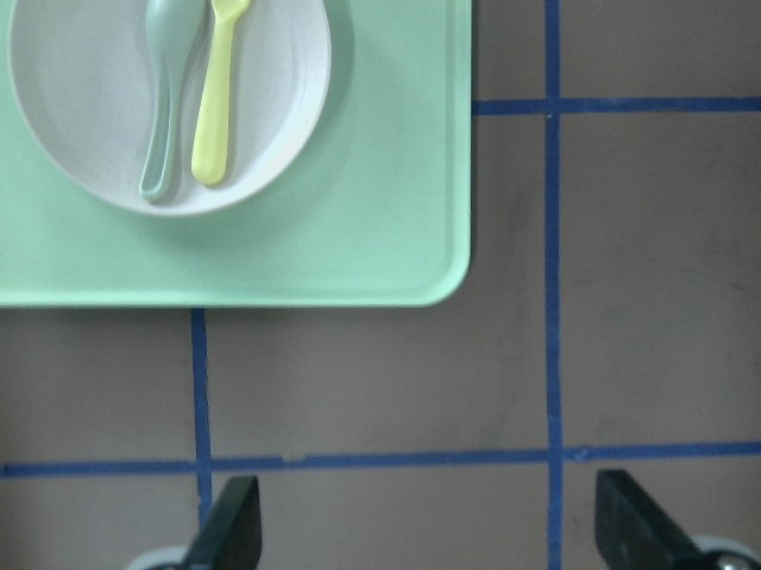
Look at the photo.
Need to know: does aligning with the plate at <77, 52> require a leftward move of the jaws? True or false? -> true
Where is the plate at <77, 52> vertically relative to where my hand is pointing, in the wrist camera image in inches? Tell me briefly. -> That's 7.4 inches up, gripper frame.
Would the plate at <77, 52> remain out ahead of the end effector after it moves 4 inches forward? True or false? -> true
